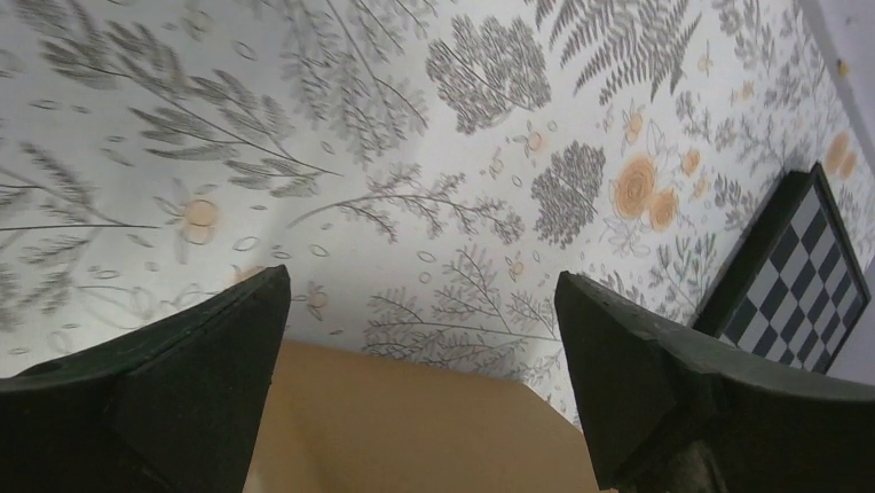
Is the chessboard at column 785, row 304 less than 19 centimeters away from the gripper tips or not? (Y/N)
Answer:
N
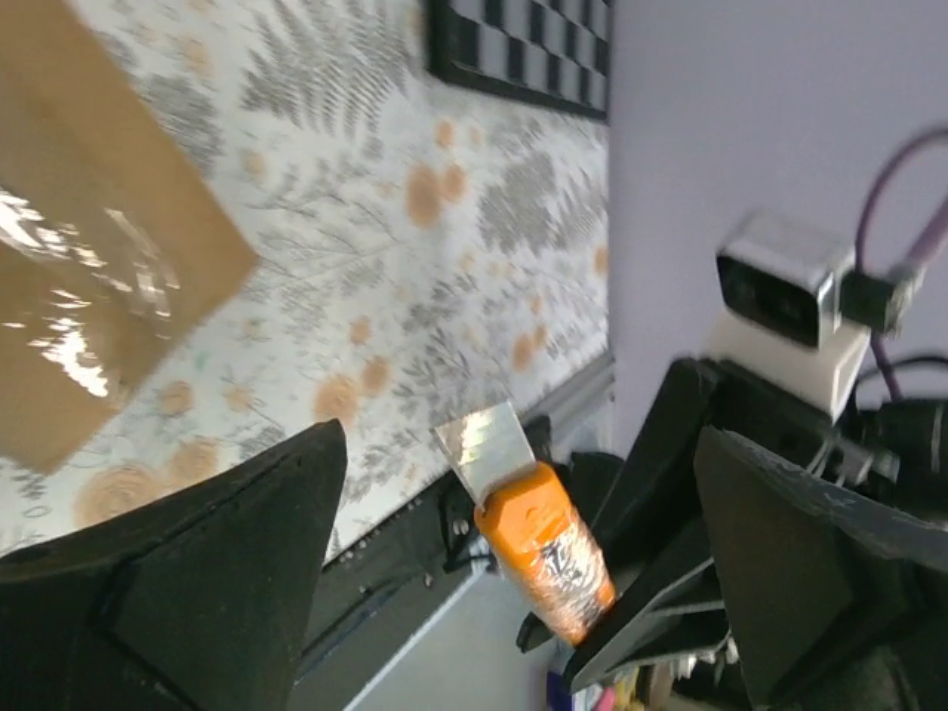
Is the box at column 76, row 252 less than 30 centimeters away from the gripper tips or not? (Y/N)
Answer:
Y
